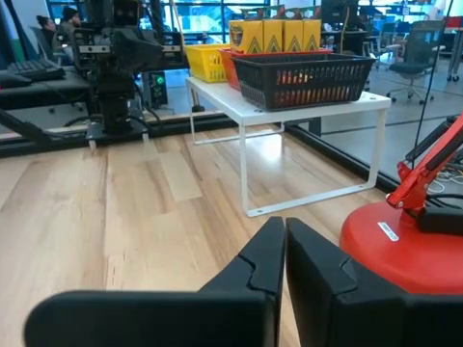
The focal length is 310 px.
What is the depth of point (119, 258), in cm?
34.2
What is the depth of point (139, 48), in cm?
47.6
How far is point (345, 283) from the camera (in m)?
0.062
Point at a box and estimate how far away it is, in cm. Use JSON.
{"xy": [245, 29], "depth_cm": 42.6}
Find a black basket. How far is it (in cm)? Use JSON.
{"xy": [301, 80], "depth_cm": 34.7}
